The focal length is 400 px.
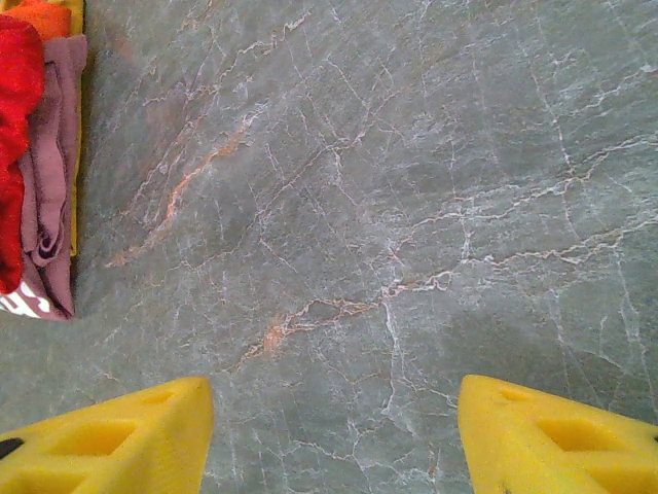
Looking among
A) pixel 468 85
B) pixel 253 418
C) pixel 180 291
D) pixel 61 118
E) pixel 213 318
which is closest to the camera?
pixel 468 85

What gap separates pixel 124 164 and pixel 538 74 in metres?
0.266

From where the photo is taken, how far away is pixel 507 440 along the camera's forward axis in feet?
0.227

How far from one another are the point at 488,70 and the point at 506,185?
37 mm

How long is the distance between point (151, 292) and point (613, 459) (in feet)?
0.807

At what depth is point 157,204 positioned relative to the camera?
0.821 ft

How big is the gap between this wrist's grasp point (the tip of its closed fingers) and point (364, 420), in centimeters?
6.2

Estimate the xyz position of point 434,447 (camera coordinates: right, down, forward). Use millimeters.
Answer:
(33, 66, 130)

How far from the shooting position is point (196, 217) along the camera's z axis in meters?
0.222

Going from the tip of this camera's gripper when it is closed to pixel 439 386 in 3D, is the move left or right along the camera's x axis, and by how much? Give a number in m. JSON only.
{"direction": "right", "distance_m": 0.034}

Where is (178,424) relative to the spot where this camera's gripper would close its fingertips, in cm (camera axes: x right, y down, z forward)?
(-2.9, -0.1, -1.9)

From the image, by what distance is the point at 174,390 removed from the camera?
0.266ft

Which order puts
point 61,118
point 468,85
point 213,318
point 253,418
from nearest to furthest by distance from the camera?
point 468,85 < point 253,418 < point 213,318 < point 61,118

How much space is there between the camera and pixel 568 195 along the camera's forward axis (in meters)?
0.109

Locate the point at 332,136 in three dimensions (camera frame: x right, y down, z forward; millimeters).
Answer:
(0, -43, 163)

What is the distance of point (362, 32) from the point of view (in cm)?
15.6

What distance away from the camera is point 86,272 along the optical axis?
317 millimetres

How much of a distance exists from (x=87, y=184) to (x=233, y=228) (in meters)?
0.200

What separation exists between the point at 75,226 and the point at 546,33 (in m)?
0.354

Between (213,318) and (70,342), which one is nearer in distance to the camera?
(213,318)

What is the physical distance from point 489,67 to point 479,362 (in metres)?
0.091

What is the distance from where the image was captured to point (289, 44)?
0.182 m

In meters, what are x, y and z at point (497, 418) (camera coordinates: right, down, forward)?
(0.030, 0.032, 0.073)

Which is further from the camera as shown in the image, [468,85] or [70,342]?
[70,342]

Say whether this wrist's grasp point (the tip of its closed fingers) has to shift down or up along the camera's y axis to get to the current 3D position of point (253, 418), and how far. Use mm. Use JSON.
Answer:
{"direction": "down", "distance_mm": 46}

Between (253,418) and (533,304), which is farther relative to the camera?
(253,418)

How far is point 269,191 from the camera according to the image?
18.5cm
